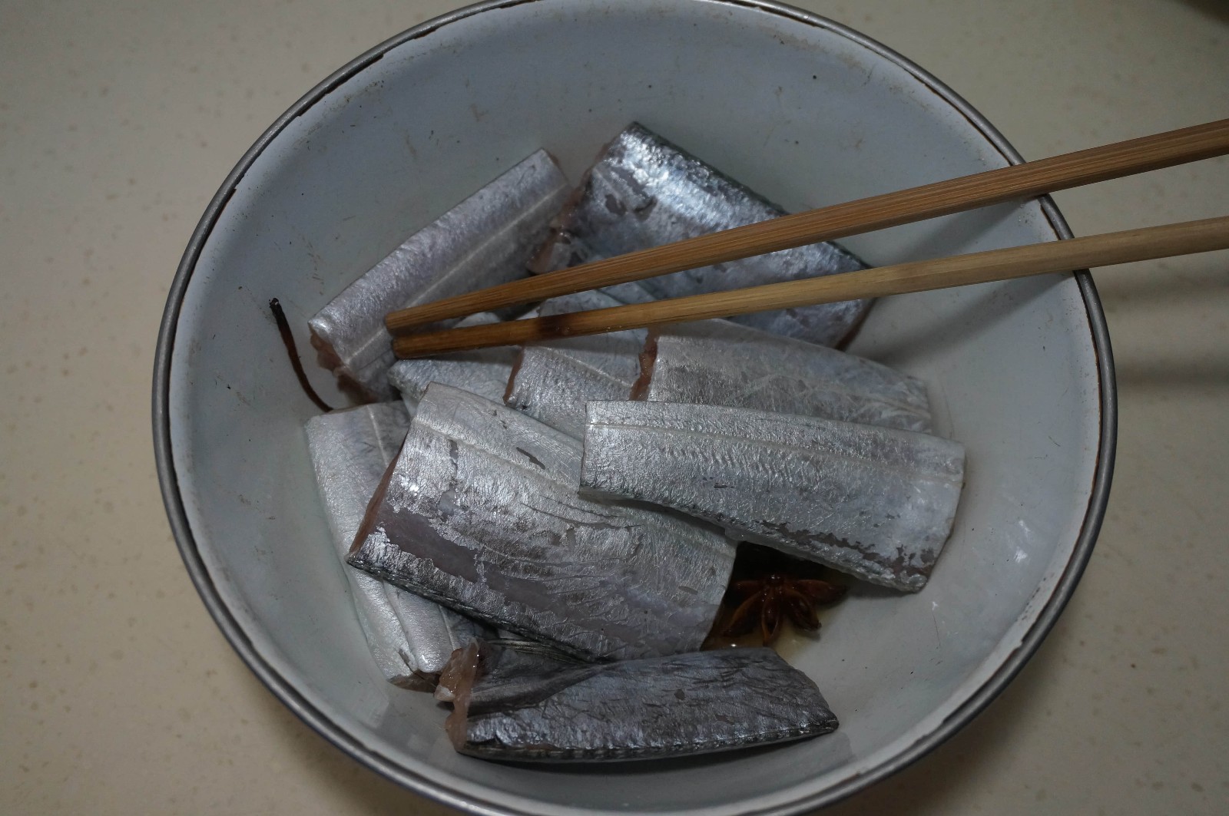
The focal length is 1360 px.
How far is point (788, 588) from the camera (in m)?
0.334
